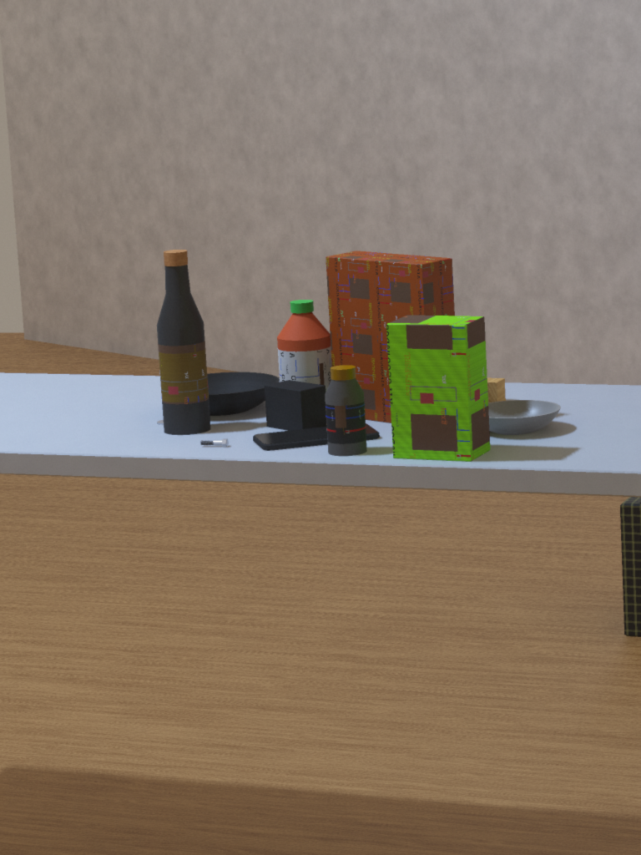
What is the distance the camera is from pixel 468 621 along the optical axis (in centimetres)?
506.8

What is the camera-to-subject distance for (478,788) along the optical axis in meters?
4.145

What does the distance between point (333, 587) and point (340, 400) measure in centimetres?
217.3

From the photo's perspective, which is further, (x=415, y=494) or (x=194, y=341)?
(x=415, y=494)

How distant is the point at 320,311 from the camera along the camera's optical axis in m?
7.474

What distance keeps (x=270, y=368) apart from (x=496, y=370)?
91.2cm

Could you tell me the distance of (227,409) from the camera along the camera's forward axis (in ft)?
11.492

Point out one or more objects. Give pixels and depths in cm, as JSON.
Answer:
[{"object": "phone", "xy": [300, 438], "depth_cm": 331.2}, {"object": "bottle", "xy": [182, 353], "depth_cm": 339.4}]

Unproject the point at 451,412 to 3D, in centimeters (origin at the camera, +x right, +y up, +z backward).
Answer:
(15.3, 1.7, -316.4)

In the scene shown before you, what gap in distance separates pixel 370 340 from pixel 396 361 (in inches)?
9.26

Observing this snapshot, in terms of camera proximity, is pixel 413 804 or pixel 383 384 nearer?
pixel 383 384

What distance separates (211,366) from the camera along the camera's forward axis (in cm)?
788.4

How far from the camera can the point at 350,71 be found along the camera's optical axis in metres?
7.209

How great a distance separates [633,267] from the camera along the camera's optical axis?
6570 millimetres

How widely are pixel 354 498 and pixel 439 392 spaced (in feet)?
9.719

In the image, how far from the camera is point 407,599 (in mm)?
5250

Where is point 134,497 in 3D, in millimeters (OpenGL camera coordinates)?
(-432, -162, -6264)

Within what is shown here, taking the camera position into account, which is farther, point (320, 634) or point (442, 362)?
point (320, 634)
